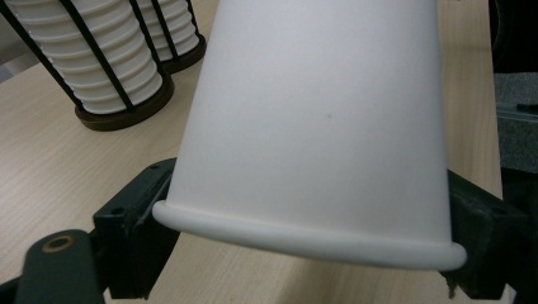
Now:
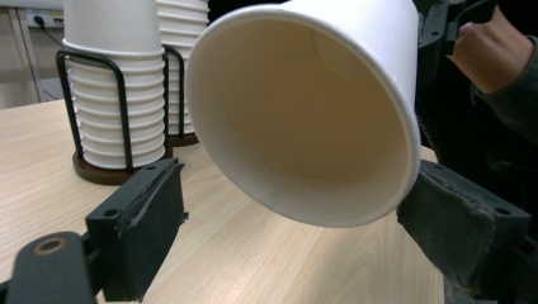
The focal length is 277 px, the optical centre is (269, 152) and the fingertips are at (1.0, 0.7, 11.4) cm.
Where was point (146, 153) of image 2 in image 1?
[142, 87]
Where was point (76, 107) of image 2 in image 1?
[47, 55]
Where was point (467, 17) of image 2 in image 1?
out of view
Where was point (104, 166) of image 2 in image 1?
[105, 112]
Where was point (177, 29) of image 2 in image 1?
out of view
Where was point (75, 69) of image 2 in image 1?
[20, 9]
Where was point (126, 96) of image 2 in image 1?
[88, 27]
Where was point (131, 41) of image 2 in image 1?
out of view
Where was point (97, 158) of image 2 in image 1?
[94, 106]
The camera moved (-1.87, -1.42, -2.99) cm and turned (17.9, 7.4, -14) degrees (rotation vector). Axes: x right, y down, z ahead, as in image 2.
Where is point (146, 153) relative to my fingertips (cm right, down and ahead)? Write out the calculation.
In image 1: (142, 87)
Lens distortion: small
With the camera's turn undone = (142, 87) rotated by (-17.9, -7.4, 14) degrees = (112, 139)
Parallax in x = 112 - 146 = -34 px
Pixels from centre = 112 - 269 = -157 px
Depth = (focal length × move right - pixels from centre × move ahead) / parallax = (277 × (-1.87) - (-157) × (-2.99)) / (-34) = (-517.99 - 469.43) / (-34) = -987.42 / (-34) = 29.0 cm
Right of the camera = (x - centre x) × depth / focal length = (146 - 269) × 29.0 / 277 = -12.9 cm
Down from the camera = (y - centre y) × depth / focal length = (153 - 152) × 29.0 / 277 = 0.1 cm
From the fingertips = (right, down, depth) - fingertips = (-12.9, 0.1, 29.0) - (1.0, 0.7, 11.4) = (-13.9, -0.6, 17.6) cm
Between the fingers? no
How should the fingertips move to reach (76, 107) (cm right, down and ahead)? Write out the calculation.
In image 1: (47, 55)
Lens distortion: small
With the camera's turn undone = (47, 55) rotated by (-17.9, -7.4, 14) degrees = (28, 84)
Parallax in x = 28 - 76 = -48 px
Pixels from centre = 28 - 269 = -241 px
Depth = (focal length × move right - pixels from centre × move ahead) / parallax = (277 × (-1.87) - (-241) × (-2.99)) / (-48) = (-517.99 - 720.59) / (-48) = -1238.58 / (-48) = 25.8 cm
Right of the camera ≈ -18.1 cm
Down from the camera ≈ -4.3 cm
From the fingertips = (right, down, depth) - fingertips = (-18.1, -4.3, 25.8) - (1.0, 0.7, 11.4) = (-19.1, -5.0, 14.4) cm
Between the fingers? no
